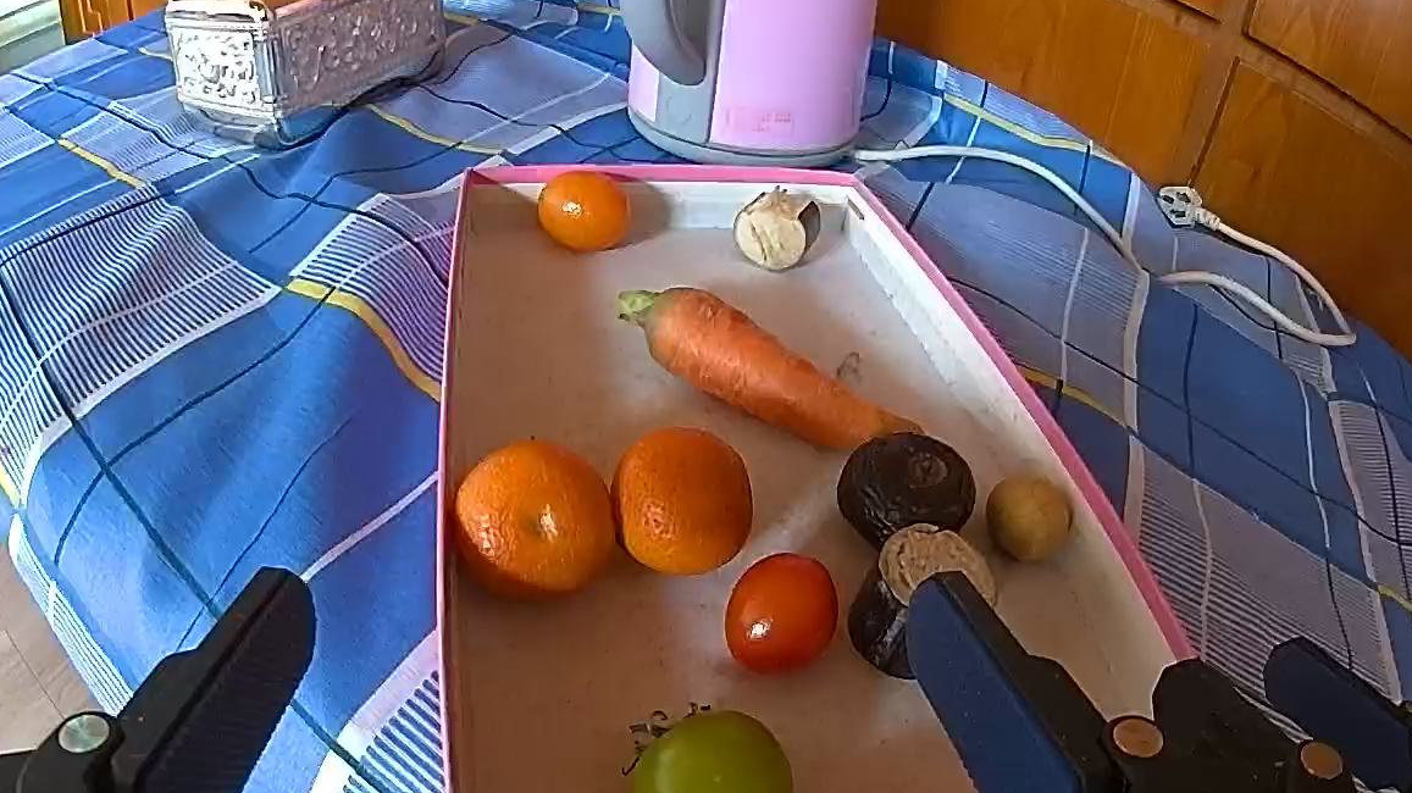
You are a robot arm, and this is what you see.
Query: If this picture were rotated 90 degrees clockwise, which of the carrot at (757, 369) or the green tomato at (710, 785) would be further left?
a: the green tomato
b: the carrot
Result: a
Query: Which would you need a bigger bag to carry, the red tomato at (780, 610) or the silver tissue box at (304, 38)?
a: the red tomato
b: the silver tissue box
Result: b
